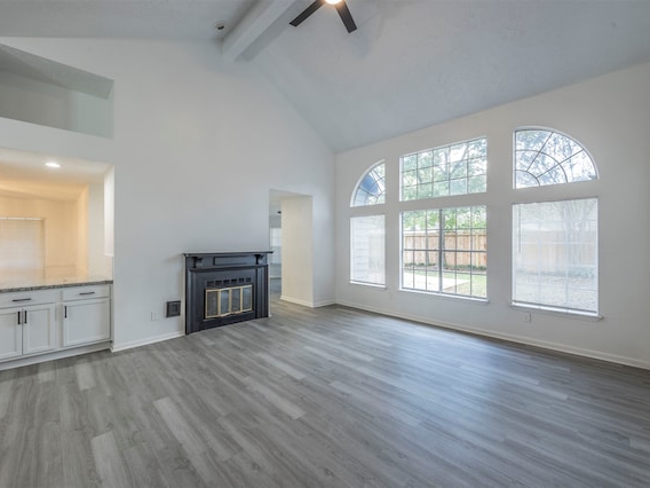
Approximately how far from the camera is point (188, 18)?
370 centimetres

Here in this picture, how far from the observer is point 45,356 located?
328cm

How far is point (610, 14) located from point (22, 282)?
22.2 feet

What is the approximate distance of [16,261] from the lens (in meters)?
5.24

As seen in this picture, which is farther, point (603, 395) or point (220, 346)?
point (220, 346)

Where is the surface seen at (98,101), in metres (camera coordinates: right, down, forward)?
(-3.10, -1.95, 4.04)

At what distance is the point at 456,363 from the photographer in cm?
333

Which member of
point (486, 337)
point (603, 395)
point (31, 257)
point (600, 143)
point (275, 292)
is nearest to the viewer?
point (603, 395)

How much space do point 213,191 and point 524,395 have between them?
4.47 m

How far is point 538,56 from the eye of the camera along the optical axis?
11.4 feet

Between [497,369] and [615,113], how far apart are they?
3.06m

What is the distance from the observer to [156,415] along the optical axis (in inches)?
90.2

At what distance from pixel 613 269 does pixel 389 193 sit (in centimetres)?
311

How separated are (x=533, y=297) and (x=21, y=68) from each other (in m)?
6.74

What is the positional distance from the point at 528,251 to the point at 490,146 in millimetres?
1524

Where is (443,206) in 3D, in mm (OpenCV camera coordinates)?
(1836, -581, 4777)

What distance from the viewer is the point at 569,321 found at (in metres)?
3.68

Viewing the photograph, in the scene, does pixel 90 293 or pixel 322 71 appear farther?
pixel 322 71

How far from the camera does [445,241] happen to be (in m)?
4.82

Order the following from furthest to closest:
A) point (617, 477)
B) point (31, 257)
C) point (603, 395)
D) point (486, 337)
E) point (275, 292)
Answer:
point (275, 292) > point (31, 257) > point (486, 337) > point (603, 395) > point (617, 477)

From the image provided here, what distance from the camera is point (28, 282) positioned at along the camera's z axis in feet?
11.0

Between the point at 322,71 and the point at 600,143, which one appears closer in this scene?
the point at 600,143

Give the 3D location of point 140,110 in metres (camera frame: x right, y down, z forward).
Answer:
(-2.41, -1.73, 3.85)
